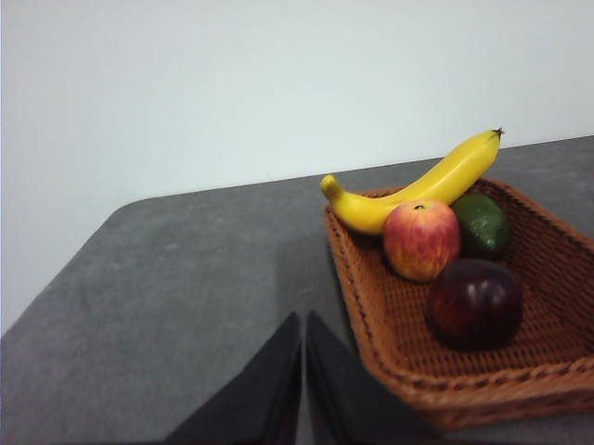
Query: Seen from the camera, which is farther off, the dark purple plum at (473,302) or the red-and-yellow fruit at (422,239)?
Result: the red-and-yellow fruit
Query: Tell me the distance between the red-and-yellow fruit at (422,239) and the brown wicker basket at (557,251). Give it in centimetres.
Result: 10.6 centimetres
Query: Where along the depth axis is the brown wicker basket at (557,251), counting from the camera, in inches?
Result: 13.6 inches
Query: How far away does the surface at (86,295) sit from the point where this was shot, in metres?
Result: 0.465 metres
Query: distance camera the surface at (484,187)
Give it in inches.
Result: 18.0 inches
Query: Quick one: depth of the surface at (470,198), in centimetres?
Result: 41.7 centimetres
